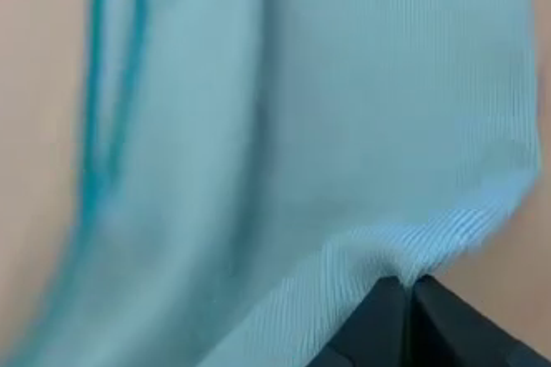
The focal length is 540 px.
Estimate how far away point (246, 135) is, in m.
0.177
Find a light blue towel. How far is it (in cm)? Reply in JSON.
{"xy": [312, 150], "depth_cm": 17.8}
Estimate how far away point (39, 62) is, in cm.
18.6
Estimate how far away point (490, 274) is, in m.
0.171
